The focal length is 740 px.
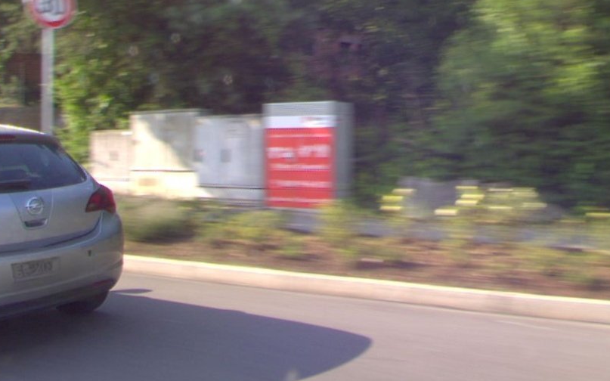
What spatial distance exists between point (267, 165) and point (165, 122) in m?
2.33

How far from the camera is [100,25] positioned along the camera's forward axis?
14.1m

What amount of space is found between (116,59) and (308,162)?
609cm

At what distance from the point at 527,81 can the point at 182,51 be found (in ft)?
26.9

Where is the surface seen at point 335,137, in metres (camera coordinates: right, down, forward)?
(0.47, -0.74, 10.85)

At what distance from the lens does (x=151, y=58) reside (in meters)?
13.7

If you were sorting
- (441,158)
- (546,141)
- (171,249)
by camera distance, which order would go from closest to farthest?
(171,249) < (546,141) < (441,158)

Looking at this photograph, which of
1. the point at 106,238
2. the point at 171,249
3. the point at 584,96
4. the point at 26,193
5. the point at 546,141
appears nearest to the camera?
the point at 26,193

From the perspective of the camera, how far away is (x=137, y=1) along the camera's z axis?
46.1 ft

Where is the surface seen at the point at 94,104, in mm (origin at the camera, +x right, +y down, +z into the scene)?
(-3885, -1582, 14460)

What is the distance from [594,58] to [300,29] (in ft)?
18.2

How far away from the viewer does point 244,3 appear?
1255 cm

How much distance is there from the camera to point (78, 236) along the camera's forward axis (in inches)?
197

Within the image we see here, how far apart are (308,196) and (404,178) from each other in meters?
1.46

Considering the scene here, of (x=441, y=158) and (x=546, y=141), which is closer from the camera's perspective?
(x=546, y=141)

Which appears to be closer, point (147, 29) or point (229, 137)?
point (229, 137)

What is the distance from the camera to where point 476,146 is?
952cm

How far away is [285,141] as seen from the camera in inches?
444

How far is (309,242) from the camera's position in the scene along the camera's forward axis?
7.89m

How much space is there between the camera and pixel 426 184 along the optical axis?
9.87 metres

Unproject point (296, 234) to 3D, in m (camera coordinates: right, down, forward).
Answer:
(-0.07, 0.46, 8.40)

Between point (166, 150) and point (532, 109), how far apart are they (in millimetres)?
6371

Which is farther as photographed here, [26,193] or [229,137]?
[229,137]
